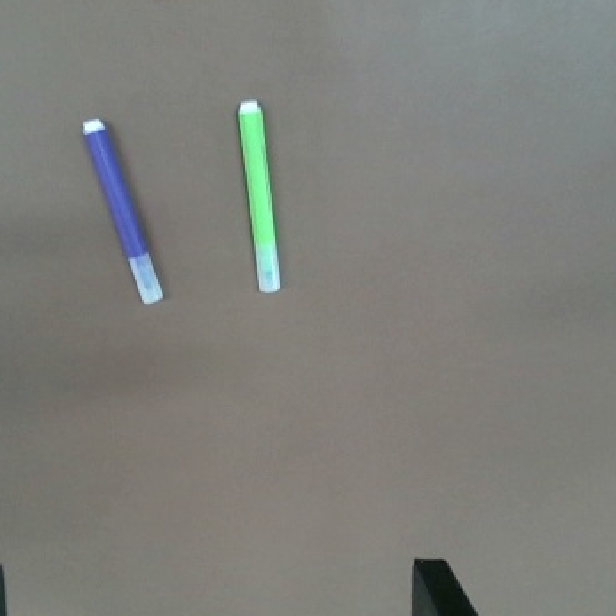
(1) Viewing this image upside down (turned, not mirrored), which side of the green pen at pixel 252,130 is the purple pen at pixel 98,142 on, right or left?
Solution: right
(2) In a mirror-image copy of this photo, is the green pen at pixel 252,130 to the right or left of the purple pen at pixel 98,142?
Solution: left
